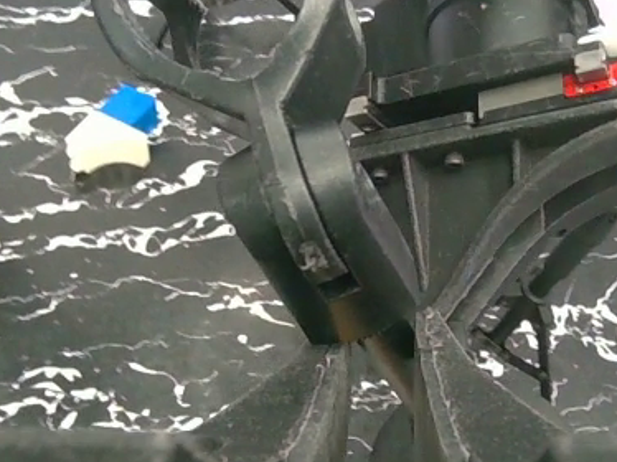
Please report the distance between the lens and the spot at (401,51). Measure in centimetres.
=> 25.0 centimetres
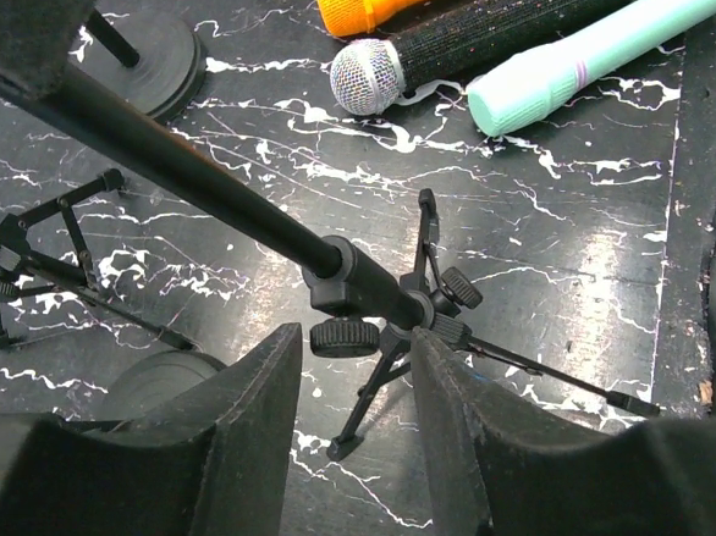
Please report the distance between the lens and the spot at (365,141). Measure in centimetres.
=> 36.0 centimetres
